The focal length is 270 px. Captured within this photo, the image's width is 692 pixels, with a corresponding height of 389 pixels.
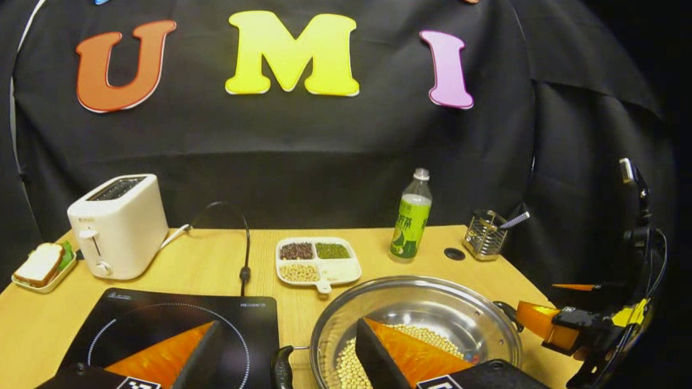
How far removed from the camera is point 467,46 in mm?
671

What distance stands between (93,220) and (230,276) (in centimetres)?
26.6

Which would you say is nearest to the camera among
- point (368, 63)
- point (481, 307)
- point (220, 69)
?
point (481, 307)

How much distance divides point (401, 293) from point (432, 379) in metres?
0.276

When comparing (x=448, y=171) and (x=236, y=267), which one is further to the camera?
(x=448, y=171)

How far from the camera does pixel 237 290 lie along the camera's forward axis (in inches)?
14.80

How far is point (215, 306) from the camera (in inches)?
11.00

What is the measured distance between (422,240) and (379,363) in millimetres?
540

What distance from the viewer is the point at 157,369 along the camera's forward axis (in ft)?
0.220

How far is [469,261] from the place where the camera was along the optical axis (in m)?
0.539

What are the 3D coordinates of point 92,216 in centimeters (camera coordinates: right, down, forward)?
(-38.3, 2.9, 26.5)

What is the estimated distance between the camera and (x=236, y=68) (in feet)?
1.839

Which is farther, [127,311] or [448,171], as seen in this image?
[448,171]

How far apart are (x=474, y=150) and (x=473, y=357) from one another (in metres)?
0.670

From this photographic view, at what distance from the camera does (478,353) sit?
25.7 cm

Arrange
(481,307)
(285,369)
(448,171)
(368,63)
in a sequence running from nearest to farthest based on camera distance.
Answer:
1. (285,369)
2. (481,307)
3. (368,63)
4. (448,171)

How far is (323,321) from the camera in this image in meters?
0.259

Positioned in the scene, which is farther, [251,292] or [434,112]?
[434,112]

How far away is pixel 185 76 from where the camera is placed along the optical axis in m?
0.521

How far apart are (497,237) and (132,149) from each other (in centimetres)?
92.5

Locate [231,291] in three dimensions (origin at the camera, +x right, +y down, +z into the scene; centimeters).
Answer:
(-18.1, 17.9, 37.1)

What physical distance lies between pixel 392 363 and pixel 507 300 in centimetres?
44.5

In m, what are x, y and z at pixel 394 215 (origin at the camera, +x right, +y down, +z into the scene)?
(0.149, 0.071, 0.799)
